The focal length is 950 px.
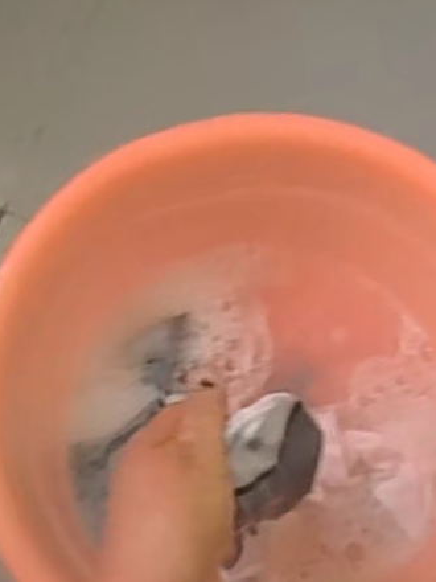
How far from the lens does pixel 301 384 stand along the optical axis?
702 millimetres

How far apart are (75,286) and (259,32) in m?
0.455

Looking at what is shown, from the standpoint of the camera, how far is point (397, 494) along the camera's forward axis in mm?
661

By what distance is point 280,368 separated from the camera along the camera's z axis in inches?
27.77

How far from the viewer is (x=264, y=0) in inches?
39.50

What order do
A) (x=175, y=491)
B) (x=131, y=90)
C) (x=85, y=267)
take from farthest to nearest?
(x=131, y=90) → (x=85, y=267) → (x=175, y=491)

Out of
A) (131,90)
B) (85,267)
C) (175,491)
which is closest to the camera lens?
(175,491)

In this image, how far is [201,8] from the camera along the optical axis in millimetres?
993

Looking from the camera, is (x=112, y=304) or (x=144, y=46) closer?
(x=112, y=304)

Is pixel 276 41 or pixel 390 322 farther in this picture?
pixel 276 41

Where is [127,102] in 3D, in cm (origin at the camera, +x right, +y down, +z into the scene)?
(-8.7, -17.9, 95.2)

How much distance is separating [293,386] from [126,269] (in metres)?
0.151

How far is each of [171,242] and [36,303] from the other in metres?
0.116

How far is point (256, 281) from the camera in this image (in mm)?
716

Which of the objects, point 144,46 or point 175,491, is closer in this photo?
point 175,491

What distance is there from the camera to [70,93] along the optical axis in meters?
0.937

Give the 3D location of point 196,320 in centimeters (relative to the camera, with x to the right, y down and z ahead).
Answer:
(-1.6, 2.3, 70.7)

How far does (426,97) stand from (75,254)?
47.6cm

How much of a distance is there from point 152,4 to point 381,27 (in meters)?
0.229

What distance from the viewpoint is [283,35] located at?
3.259ft

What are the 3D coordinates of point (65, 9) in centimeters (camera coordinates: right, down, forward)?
(-14.5, -26.5, 95.7)

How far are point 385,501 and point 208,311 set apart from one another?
0.629 ft

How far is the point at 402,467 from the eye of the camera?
2.176 feet
